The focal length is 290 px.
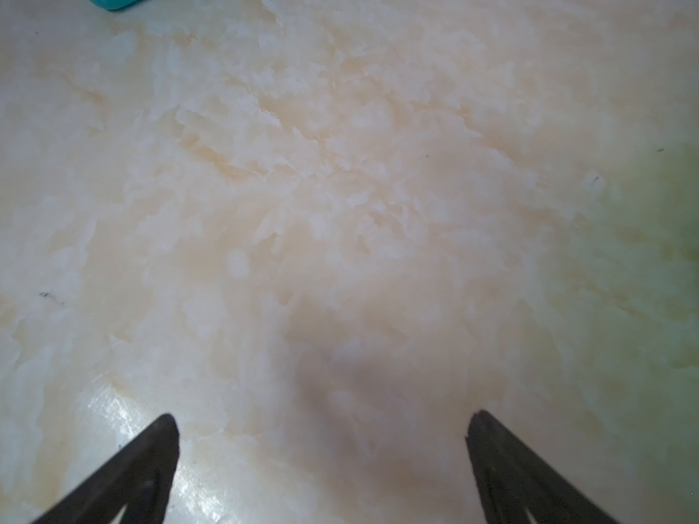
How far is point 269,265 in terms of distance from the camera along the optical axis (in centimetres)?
16.5

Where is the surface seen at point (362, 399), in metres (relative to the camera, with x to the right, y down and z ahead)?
(0.006, 0.066, 0.151)

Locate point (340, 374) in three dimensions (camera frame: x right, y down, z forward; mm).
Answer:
(-6, 55, 153)

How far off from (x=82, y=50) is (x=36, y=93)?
0.143 feet

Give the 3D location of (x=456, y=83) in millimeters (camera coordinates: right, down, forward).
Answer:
(71, -113, 206)

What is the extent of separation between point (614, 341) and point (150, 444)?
21.4 centimetres

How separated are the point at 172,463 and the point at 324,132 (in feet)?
0.579

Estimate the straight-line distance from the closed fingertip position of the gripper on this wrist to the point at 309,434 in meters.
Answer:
0.061

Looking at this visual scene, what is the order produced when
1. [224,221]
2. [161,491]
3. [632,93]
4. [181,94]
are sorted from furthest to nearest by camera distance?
[632,93], [181,94], [224,221], [161,491]

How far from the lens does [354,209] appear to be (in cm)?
17.8

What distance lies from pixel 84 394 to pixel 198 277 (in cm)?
8.0

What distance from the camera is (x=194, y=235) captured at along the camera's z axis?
16.7cm

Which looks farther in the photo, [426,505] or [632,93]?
[632,93]

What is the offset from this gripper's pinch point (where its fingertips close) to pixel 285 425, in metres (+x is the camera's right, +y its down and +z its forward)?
(-0.022, 0.027, 0.051)

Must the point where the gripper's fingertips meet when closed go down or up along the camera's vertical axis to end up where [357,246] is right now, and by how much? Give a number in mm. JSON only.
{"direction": "up", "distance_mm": 59}

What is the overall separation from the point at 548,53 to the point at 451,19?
0.228 feet

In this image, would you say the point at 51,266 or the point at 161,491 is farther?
the point at 51,266

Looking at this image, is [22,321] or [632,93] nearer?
[22,321]

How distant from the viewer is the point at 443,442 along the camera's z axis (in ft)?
0.489

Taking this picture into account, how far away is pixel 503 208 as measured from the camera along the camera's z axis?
0.184 meters

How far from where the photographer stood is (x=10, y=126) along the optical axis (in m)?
0.177

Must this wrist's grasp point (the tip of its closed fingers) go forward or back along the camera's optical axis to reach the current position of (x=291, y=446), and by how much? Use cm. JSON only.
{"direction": "forward", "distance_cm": 4.9}

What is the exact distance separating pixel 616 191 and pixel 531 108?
6.9cm

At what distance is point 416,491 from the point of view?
0.468 ft

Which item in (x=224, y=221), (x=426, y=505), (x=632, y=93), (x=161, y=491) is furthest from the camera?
(x=632, y=93)

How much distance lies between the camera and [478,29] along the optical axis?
0.219 metres

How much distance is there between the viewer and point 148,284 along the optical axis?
158 mm
